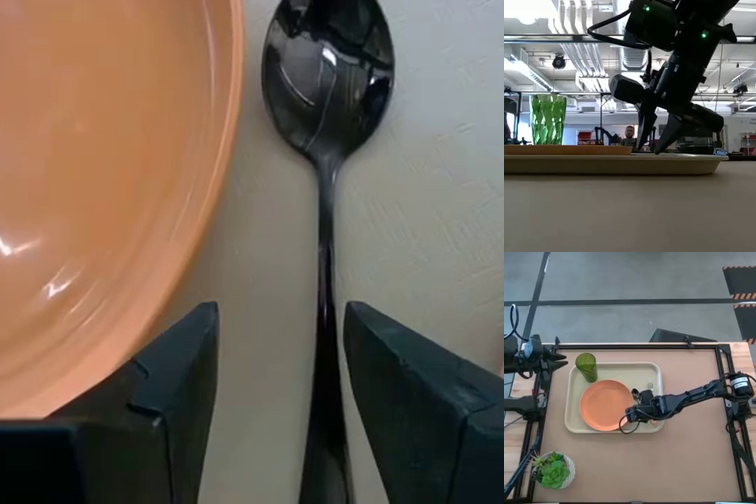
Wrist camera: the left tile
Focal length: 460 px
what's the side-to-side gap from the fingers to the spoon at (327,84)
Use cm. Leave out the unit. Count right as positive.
1.2
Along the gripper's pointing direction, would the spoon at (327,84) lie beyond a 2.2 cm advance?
Yes
